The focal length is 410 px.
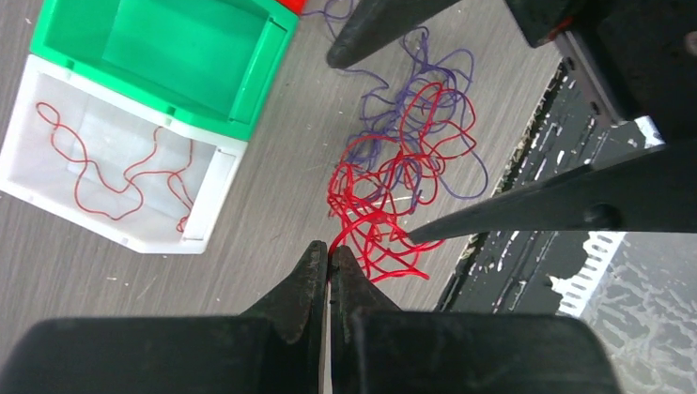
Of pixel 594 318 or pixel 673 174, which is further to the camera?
pixel 594 318

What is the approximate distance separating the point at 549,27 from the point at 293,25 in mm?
258

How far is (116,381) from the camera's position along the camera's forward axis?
31 millimetres

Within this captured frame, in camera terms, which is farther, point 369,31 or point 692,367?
point 692,367

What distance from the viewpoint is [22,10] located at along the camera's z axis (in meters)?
0.382

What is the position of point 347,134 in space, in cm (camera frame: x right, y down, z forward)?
(-0.2, -6.2, 40.4)

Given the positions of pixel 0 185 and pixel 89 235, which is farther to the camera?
pixel 89 235

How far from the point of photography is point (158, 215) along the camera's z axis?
1.328 feet

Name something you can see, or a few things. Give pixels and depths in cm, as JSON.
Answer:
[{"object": "white bin", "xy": [216, 191], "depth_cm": 37.7}, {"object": "black base plate", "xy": [536, 253], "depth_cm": 42.4}, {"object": "empty green bin", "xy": [251, 74], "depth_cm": 34.9}]

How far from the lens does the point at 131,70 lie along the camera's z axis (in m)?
0.389

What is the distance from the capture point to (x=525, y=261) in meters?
0.426

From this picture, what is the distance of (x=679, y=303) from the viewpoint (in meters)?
0.430

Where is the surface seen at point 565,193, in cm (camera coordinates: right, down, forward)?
(6.3, -0.1, 12.0)

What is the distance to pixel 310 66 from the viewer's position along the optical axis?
0.392 metres

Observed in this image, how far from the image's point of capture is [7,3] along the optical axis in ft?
1.248

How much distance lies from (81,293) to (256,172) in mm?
244

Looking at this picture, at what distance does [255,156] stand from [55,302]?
0.934 ft

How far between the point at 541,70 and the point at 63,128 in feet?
1.496
